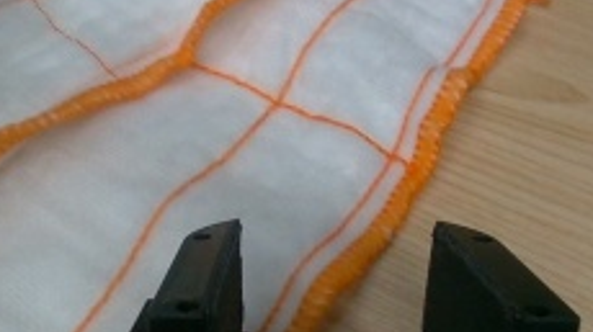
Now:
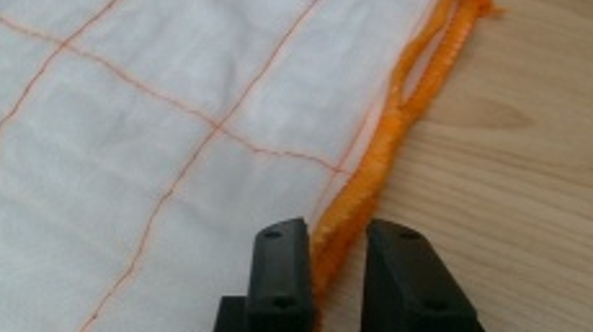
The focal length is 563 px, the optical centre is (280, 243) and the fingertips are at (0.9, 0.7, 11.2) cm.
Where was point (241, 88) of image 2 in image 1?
[293, 62]
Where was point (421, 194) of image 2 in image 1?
[482, 157]
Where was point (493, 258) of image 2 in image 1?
[553, 220]
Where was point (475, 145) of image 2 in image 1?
[533, 115]
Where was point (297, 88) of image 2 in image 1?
[351, 64]
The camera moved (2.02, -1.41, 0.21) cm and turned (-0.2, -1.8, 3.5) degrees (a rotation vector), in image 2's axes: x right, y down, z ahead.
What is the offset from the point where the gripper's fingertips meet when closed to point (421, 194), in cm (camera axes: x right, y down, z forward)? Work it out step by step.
In image 1: (482, 157)
Lens distortion: small
Corrected for the turn = (482, 157) rotated by (0.2, 1.8, -3.5) degrees = (497, 141)
Parallax in x = 497 − 421 = 76 px
Pixels from centre = 497 − 280 = 217 px
Depth = (focal length × move right − pixels from centre × move ahead) ÷ parallax = (563 × 2.02 − 217 × 0.21) ÷ 76 = (1137.26 − 45.57) ÷ 76 = 1091.69 ÷ 76 = 14.4 cm
Right of the camera = (x − centre x) × depth ÷ focal length = (421 − 280) × 14.4 ÷ 563 = 3.6 cm
Down from the camera = (y − centre y) × depth ÷ focal length = (194 − 243) × 14.4 ÷ 563 = -1.3 cm
From the fingertips = (right, down, depth) − fingertips = (3.6, -1.3, 14.4) − (0.9, 0.7, 11.2) = (2.7, -2.0, 3.2) cm
Is that point where the fingertips would close? no
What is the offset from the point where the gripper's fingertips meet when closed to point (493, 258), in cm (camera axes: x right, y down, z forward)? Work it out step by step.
In image 1: (553, 220)
Lens distortion: small
Corrected for the turn = (553, 220) rotated by (0.2, 1.8, -3.5) degrees = (573, 200)
Parallax in x = 573 − 493 = 80 px
Pixels from centre = 573 − 280 = 293 px
Depth = (focal length × move right − pixels from centre × move ahead) ÷ parallax = (563 × 2.02 − 293 × 0.21) ÷ 80 = (1137.26 − 61.53) ÷ 80 = 1075.73 ÷ 80 = 13.4 cm
Right of the camera = (x − centre x) × depth ÷ focal length = (493 − 280) × 13.4 ÷ 563 = 5.1 cm
Down from the camera = (y − centre y) × depth ÷ focal length = (258 − 243) × 13.4 ÷ 563 = 0.4 cm
From the fingertips = (right, down, depth) − fingertips = (5.1, 0.4, 13.4) − (0.9, 0.7, 11.2) = (4.2, -0.3, 2.2) cm
Is that point where the fingertips would close? no
